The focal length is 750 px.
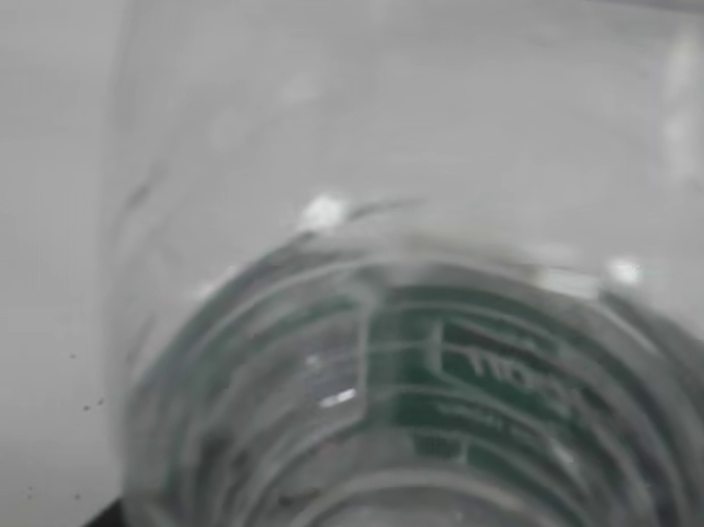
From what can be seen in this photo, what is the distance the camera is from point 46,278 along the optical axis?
236 millimetres

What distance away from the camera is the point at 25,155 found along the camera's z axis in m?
0.31

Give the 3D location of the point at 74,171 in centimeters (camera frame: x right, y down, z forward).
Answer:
(-10.6, -3.6, 29.8)

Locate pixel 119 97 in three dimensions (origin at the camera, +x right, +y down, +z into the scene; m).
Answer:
(-0.112, -0.080, 0.373)

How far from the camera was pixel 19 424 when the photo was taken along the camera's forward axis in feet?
0.60

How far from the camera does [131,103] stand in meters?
0.37

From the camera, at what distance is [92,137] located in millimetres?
326

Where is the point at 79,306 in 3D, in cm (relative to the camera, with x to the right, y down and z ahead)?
(-7.8, 1.2, 22.4)

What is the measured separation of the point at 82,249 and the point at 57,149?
0.266 feet

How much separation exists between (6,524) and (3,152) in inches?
7.47

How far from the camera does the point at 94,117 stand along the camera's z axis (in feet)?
1.13

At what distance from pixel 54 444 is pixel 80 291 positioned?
6.3 cm

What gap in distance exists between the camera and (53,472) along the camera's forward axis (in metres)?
0.17

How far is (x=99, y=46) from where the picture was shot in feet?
1.41

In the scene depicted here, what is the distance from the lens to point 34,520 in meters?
0.16
